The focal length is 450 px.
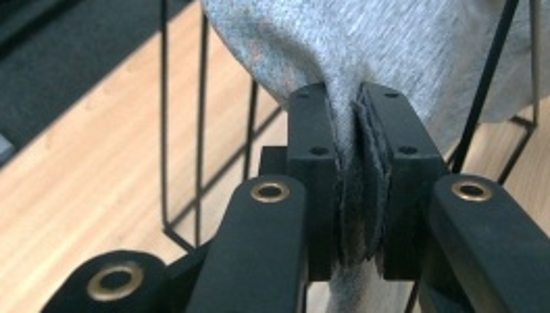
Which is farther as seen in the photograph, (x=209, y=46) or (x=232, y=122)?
(x=209, y=46)

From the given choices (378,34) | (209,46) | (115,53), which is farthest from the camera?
(115,53)

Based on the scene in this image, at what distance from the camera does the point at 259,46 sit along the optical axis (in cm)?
11.3

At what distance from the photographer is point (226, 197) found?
0.979 feet

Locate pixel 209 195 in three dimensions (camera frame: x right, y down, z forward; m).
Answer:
(-0.042, 0.025, 0.302)

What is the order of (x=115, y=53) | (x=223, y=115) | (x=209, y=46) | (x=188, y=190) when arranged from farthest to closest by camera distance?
(x=115, y=53) > (x=209, y=46) > (x=223, y=115) > (x=188, y=190)

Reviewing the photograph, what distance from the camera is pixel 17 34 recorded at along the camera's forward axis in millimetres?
1645

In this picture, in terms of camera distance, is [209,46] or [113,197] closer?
[113,197]

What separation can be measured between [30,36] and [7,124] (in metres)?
0.411

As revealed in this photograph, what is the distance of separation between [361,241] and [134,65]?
34.6cm

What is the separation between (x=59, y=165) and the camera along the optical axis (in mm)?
348

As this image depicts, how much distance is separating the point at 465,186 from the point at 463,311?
20 millimetres

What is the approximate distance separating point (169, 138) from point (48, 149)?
9.7 centimetres

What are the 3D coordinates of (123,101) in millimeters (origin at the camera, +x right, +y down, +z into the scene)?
(-122, -45, 375)

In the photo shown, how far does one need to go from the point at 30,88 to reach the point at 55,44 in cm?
19.7

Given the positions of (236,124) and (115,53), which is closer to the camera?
(236,124)

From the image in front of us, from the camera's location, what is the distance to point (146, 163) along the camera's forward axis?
0.332 m

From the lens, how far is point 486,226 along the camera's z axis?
63 millimetres

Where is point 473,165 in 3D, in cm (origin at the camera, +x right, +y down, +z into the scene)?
(12.5, 0.6, 27.6)

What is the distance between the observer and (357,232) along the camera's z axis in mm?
96

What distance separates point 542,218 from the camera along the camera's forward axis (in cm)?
24.9

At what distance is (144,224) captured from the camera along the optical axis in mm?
303

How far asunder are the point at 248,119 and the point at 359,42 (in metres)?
0.210
